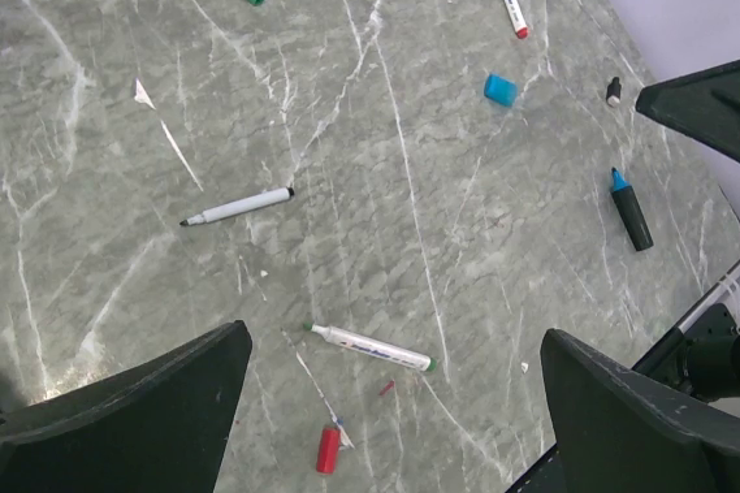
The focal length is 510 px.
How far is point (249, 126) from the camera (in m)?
0.410
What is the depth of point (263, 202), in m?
0.393
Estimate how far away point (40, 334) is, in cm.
31.5
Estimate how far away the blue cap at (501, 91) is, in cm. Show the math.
Physical span: about 3.6 cm
Endpoints: (485, 83), (515, 98)
Span in the image = sqrt((515 - 485)^2 + (98 - 83)^2) = 34 px
Distance from the camera = focal length * physical span / span in the image = 510 * 3.6 / 34 = 54.0 cm
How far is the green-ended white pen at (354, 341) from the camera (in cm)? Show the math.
Physical span: about 11.3 cm
Endpoints: (303, 325), (434, 367)
Span in the image = sqrt((434 - 303)^2 + (367 - 325)^2) = 138 px
Distance from the camera = focal length * physical span / span in the image = 510 * 11.3 / 138 = 41.8 cm
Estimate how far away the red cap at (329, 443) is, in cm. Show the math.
Physical span: about 3.1 cm
Endpoints: (324, 472), (332, 427)
Span in the image = sqrt((332 - 324)^2 + (472 - 427)^2) = 46 px
Distance from the camera = focal length * physical span / span in the image = 510 * 3.1 / 46 = 34.4 cm
